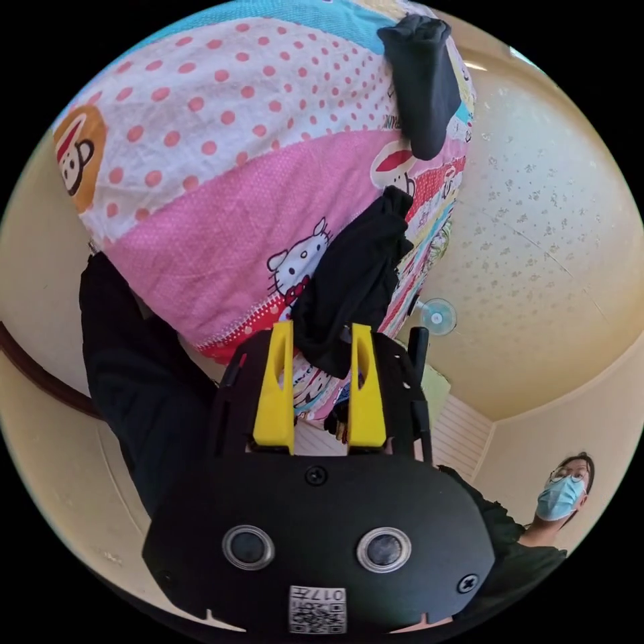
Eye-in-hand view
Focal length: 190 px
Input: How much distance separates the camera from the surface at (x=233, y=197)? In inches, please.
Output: 3.0 in.
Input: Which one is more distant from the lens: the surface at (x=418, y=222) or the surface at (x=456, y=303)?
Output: The surface at (x=456, y=303).
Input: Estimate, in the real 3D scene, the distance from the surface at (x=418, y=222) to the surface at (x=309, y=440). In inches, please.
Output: 104.3 in.
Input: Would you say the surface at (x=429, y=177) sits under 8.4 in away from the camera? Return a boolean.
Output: False
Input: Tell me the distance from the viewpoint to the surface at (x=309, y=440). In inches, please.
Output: 91.1 in.
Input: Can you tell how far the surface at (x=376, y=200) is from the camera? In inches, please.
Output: 7.9 in.
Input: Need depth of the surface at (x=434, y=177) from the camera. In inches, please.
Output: 13.9 in.
